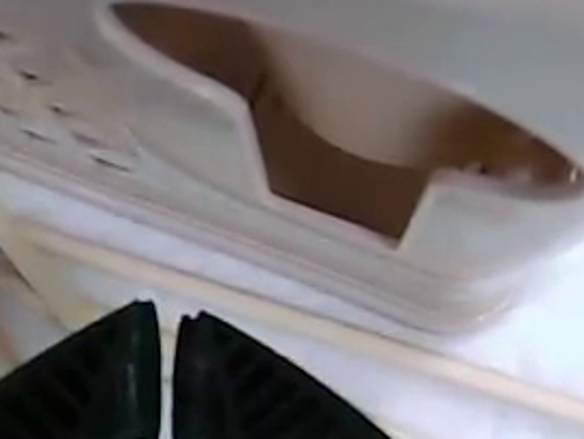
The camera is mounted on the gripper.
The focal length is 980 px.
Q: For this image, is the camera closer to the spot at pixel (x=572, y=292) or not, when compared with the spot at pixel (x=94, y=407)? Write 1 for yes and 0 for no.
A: 0
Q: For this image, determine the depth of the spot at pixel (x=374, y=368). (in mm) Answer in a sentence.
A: From the viewpoint of this photo, the spot at pixel (x=374, y=368) is 215 mm away.
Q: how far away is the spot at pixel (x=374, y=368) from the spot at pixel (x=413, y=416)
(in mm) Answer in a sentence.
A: The real-world distance between the spot at pixel (x=413, y=416) and the spot at pixel (x=374, y=368) is approximately 13 mm.
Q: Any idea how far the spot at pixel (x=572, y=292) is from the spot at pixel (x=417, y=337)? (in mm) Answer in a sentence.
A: The straight-line distance between the spot at pixel (x=572, y=292) and the spot at pixel (x=417, y=337) is 35 mm.
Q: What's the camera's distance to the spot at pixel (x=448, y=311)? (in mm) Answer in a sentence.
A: The distance between the lens and the spot at pixel (x=448, y=311) is 204 mm.
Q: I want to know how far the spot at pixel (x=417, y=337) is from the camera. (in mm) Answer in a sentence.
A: The camera is separated from the spot at pixel (x=417, y=337) by 215 mm.
